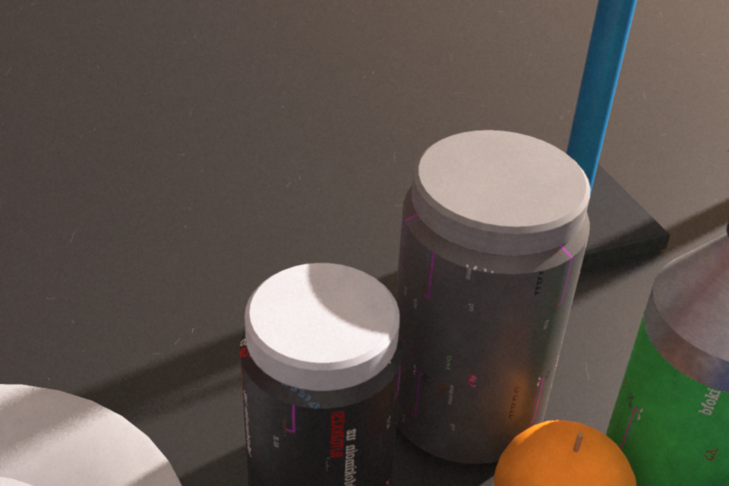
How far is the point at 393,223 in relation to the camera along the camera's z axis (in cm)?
60.0

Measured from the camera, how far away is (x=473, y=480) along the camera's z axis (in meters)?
0.446

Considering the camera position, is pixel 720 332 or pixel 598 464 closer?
pixel 720 332

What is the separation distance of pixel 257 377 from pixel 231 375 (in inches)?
5.49

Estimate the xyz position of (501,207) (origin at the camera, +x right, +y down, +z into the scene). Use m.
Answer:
(0.055, -0.014, 0.371)

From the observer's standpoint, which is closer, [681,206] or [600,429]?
[600,429]

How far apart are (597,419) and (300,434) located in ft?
0.618

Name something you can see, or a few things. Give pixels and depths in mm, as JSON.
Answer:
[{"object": "jar", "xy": [485, 288], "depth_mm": 376}]

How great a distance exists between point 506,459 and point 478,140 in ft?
0.460

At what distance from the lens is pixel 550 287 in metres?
0.382

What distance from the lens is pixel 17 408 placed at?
0.452 m

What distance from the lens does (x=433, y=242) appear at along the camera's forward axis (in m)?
0.380

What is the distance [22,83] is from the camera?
0.720 metres

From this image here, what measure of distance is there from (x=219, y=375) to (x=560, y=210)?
214 mm

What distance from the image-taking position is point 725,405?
371mm

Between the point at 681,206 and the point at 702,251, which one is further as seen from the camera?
the point at 681,206

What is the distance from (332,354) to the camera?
0.343 m

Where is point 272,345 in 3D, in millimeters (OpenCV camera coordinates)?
(-34, 38, 346)
